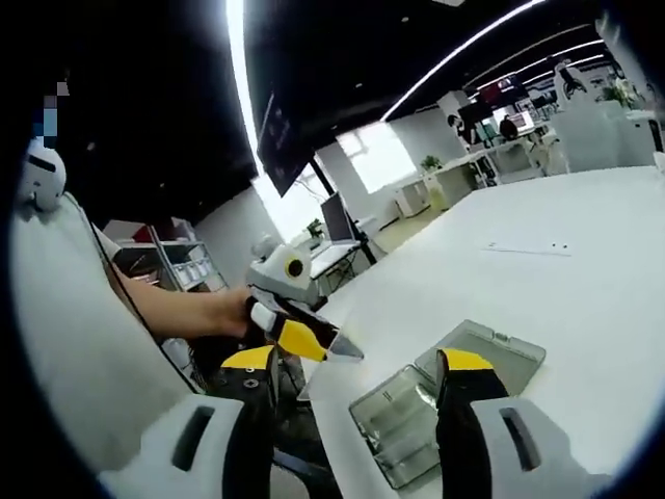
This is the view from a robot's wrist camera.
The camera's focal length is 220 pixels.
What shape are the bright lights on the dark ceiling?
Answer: Long, thin strips
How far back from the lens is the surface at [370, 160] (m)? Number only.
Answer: 4.79
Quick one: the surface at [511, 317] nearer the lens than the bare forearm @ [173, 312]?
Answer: No.
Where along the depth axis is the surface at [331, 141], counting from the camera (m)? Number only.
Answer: 4.57
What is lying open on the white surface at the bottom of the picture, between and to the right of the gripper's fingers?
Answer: A clear plastic case
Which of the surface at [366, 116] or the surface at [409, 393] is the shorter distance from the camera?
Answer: surface at [409, 393]
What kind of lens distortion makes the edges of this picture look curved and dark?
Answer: Fisheye (wide-angle) distortion
